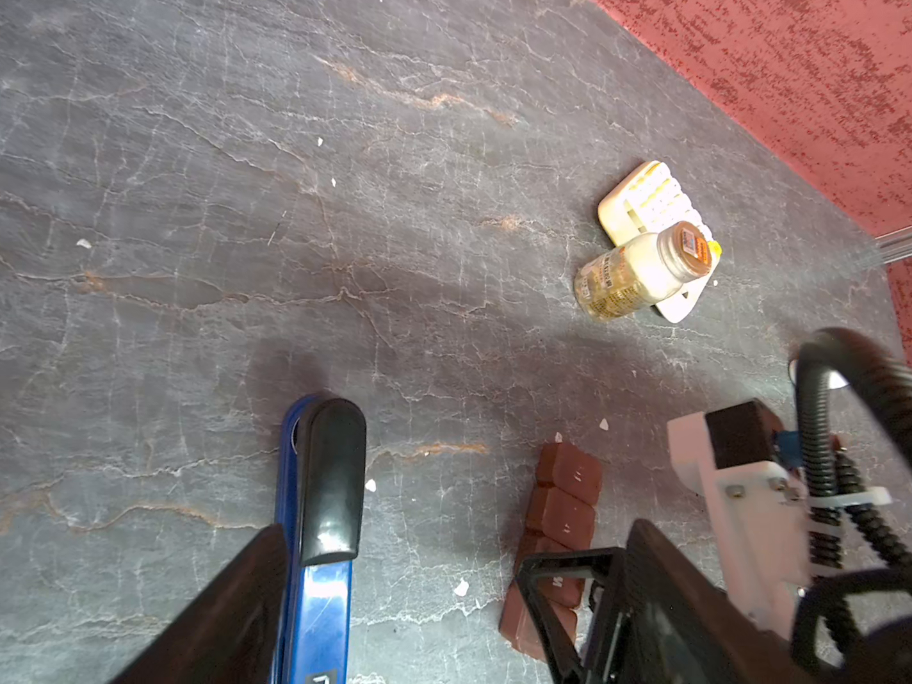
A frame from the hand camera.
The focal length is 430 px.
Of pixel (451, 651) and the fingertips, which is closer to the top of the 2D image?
the fingertips

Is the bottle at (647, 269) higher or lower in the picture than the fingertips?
higher

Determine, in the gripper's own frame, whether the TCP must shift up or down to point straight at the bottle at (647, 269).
down

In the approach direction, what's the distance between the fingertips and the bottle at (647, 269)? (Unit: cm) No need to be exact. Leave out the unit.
23

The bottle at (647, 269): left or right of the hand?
right

